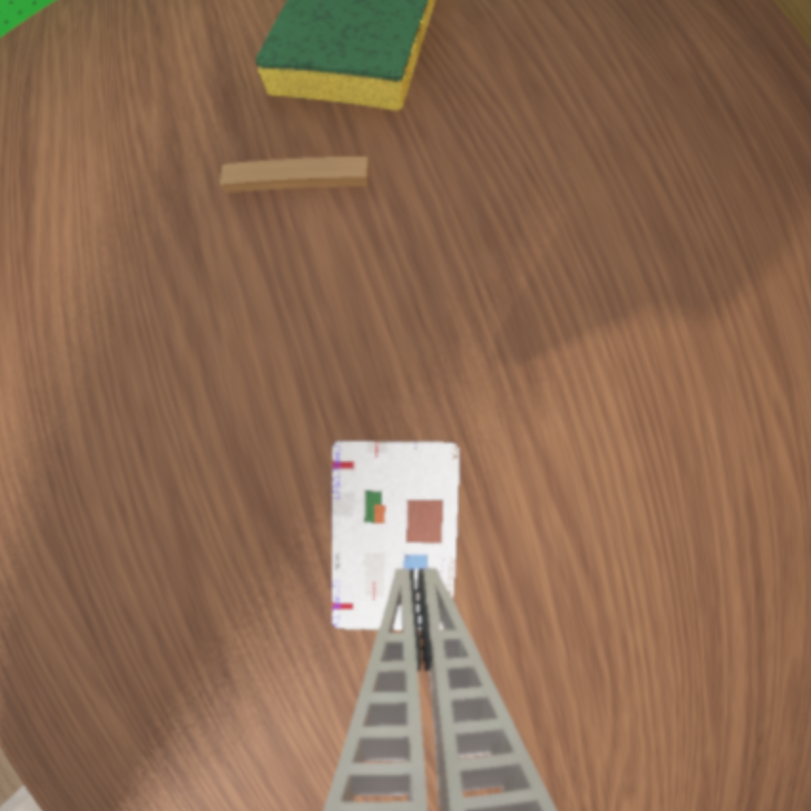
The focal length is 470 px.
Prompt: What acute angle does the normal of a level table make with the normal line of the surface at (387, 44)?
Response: ~0°.

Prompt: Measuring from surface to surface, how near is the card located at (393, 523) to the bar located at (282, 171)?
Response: ~12.0 cm.

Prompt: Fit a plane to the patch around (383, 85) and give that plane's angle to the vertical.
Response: ~1°.

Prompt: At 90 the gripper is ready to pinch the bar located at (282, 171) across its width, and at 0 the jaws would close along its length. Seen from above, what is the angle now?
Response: ~3°.

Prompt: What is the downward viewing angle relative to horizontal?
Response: ~87°.

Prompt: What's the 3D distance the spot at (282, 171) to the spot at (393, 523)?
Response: ~16.9 cm.

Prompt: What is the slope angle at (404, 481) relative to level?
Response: ~0°.

